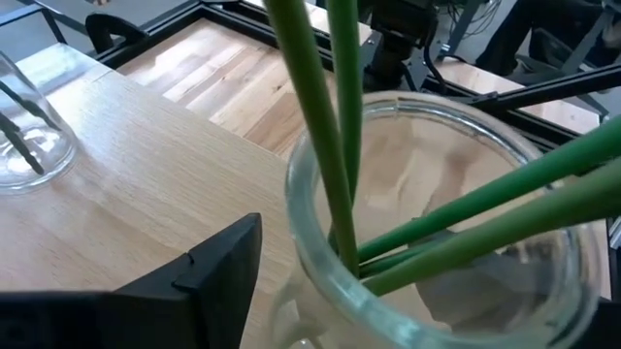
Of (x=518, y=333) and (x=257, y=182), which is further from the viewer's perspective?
(x=257, y=182)

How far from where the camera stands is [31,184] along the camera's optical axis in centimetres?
19.6

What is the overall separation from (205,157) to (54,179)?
94 millimetres

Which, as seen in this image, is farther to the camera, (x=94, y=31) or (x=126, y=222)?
(x=94, y=31)

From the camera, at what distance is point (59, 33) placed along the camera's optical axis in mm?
279

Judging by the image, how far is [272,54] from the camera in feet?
1.811

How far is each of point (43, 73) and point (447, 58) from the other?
632mm

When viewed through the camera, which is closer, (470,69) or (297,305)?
(297,305)

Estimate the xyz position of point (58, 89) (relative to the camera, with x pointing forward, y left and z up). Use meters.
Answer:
(0.246, 0.201, 0.069)

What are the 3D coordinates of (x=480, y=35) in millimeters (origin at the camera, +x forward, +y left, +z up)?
(2111, -1141, 962)

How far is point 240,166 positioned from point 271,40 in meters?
0.420

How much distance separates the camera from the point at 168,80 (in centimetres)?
48.0

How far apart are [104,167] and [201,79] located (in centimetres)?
31.9

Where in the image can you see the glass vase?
(427, 193)

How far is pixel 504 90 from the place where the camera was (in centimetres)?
57.8

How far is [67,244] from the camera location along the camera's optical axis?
17.7 centimetres

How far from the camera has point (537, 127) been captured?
504 mm

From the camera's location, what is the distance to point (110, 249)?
0.584ft
